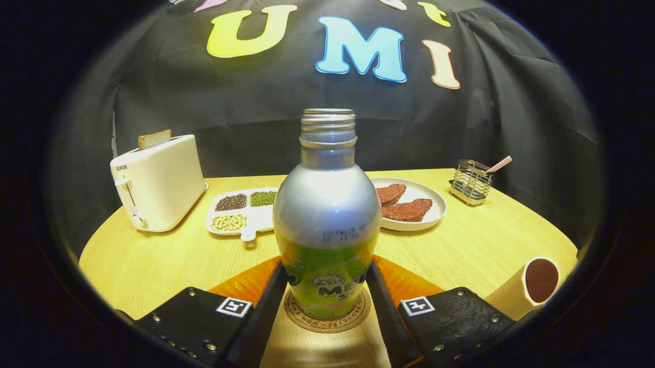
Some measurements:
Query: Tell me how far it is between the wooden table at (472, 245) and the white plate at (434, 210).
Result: I get 0.117 m.
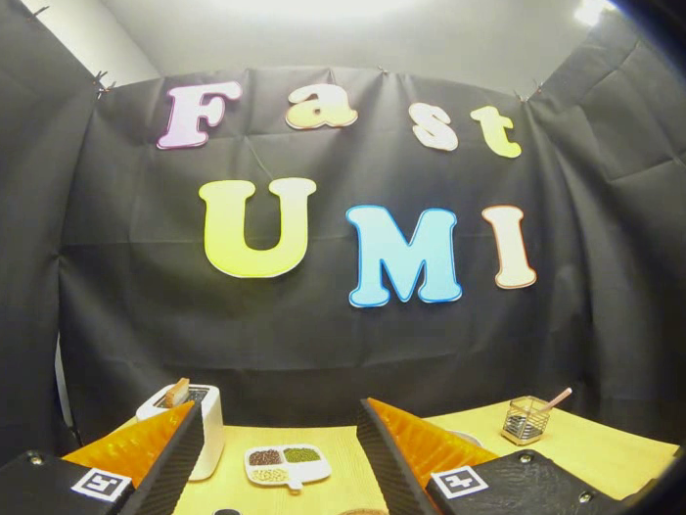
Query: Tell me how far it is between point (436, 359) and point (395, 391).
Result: I get 0.151 m.
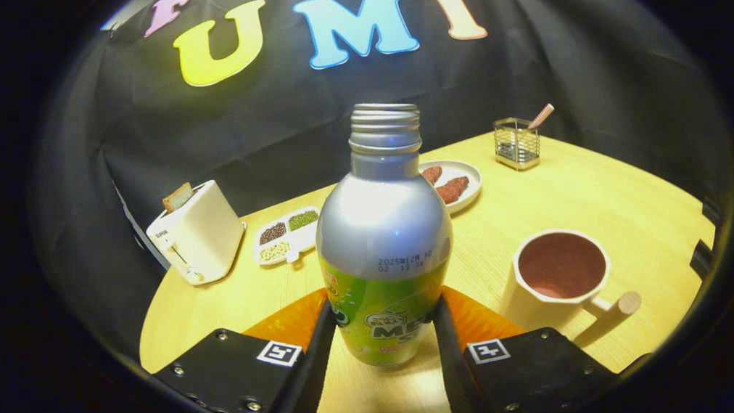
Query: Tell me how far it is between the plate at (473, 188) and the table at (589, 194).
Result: I get 0.244 m.
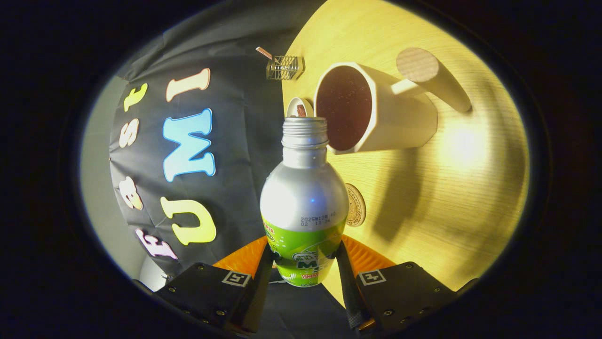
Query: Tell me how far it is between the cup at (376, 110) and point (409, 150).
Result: I get 0.136 m.
